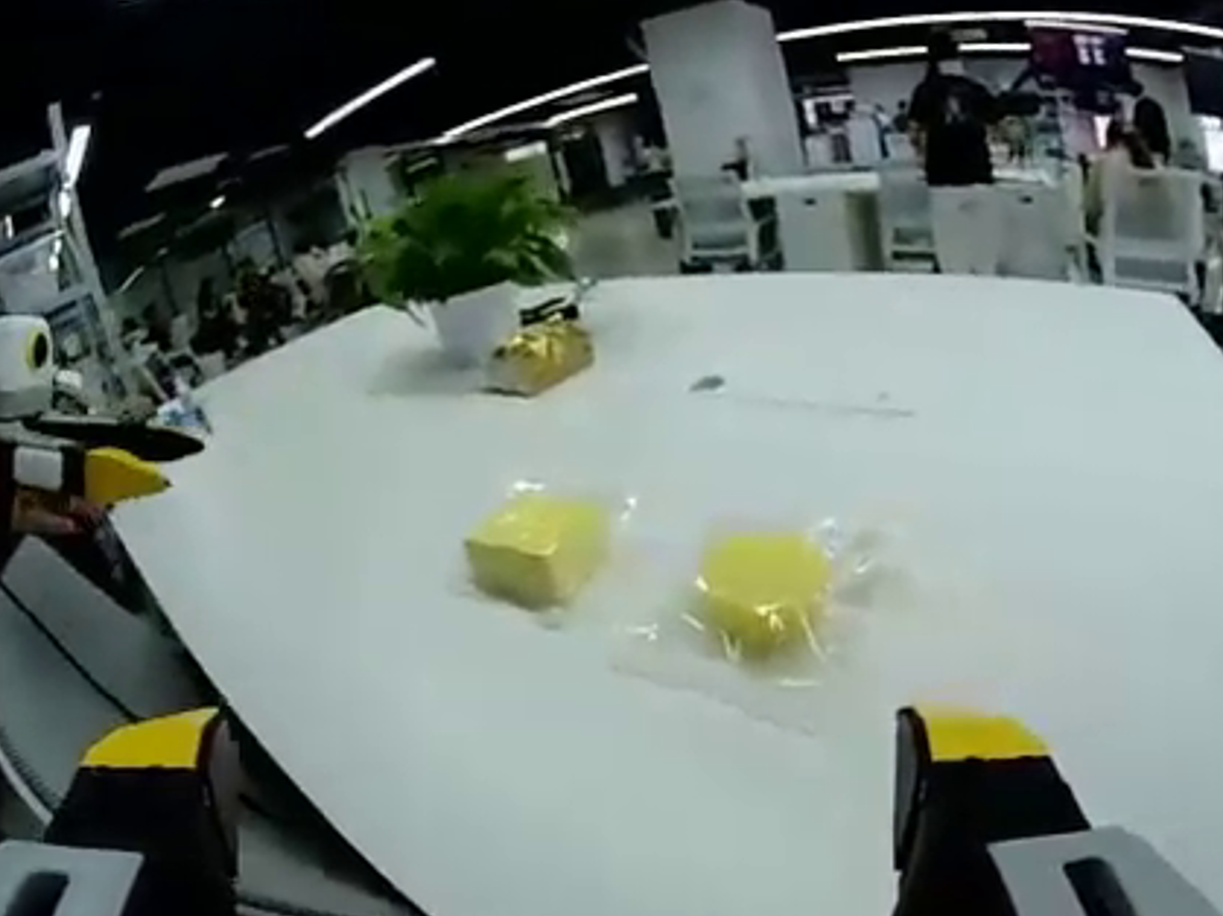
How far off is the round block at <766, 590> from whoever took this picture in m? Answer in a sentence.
It's roughly 0.33 m from the lens.
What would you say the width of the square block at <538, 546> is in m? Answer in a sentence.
It measures about 0.10 m.
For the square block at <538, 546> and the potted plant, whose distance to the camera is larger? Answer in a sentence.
I think the potted plant.
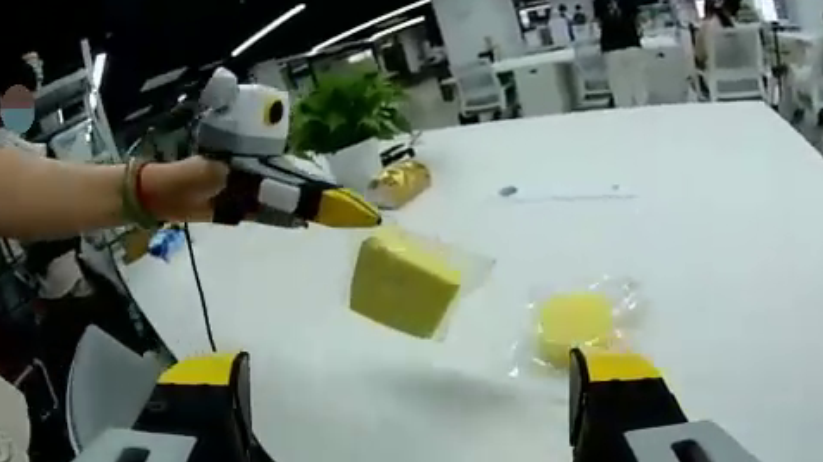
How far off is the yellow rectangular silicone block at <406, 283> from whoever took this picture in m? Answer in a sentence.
It's roughly 0.28 m from the lens.
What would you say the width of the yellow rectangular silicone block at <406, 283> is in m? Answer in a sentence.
It measures about 0.08 m.
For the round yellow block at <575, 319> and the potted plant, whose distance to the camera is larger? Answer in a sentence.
I think the potted plant.
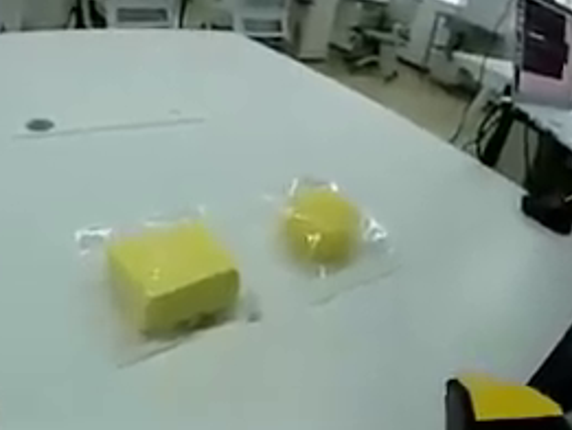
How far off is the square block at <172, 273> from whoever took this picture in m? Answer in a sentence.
It's roughly 0.34 m from the lens.
